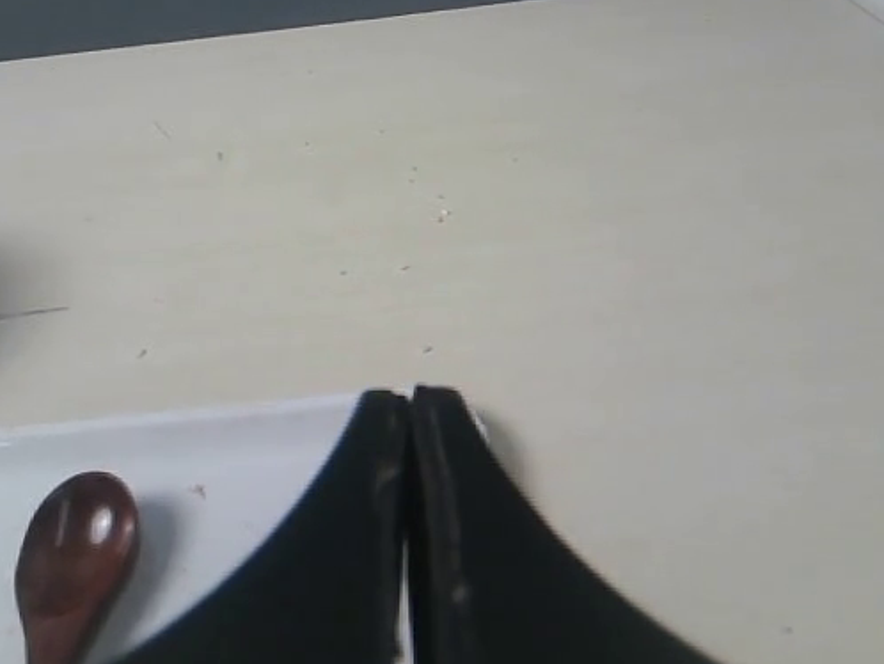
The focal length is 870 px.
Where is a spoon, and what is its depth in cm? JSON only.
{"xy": [82, 538], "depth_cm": 29.8}
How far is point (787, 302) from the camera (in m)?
0.380
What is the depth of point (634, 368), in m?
0.356
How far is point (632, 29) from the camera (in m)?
0.609
